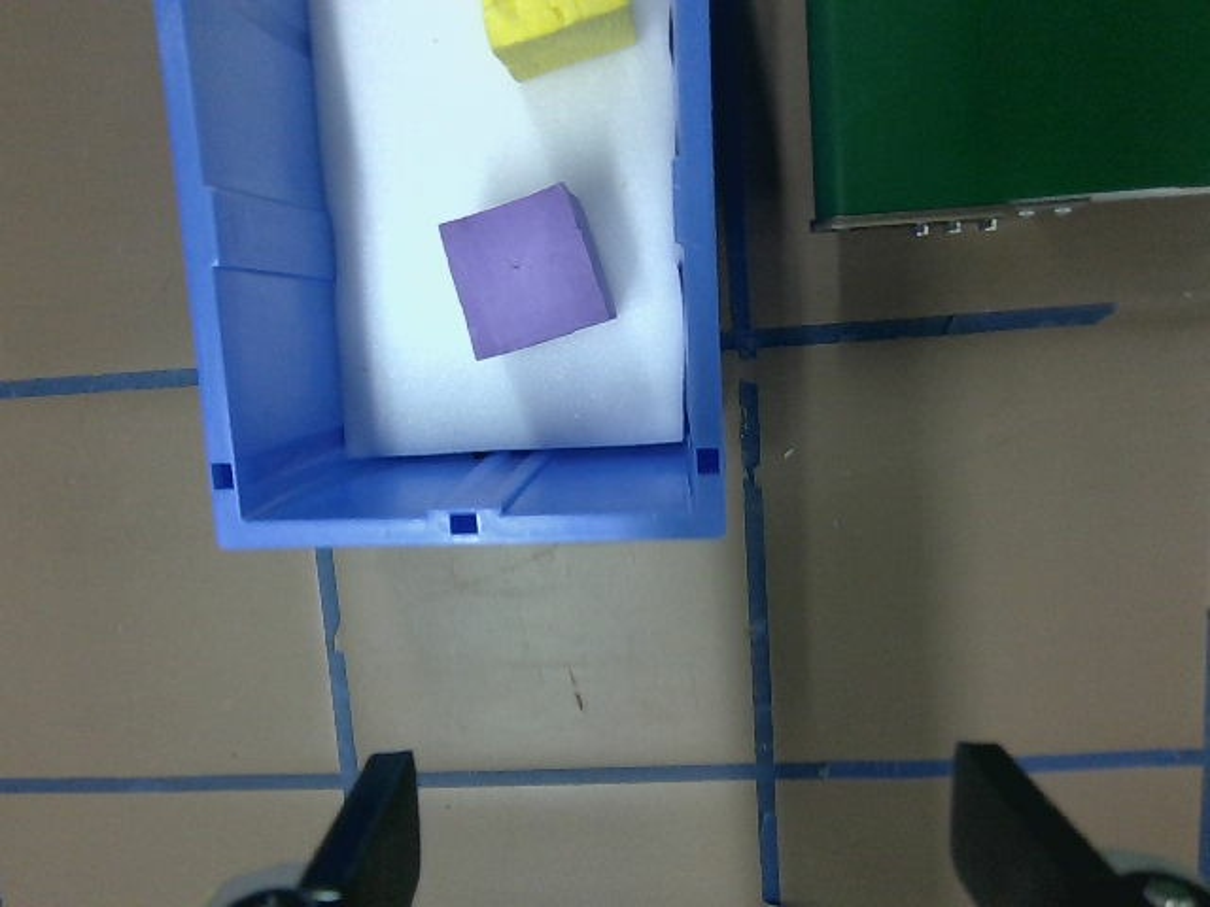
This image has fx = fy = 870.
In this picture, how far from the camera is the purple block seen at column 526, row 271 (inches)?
14.5
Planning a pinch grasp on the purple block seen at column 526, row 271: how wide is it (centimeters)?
6.1
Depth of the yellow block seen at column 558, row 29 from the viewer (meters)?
0.353
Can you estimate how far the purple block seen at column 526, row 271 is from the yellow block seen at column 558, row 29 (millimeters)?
97
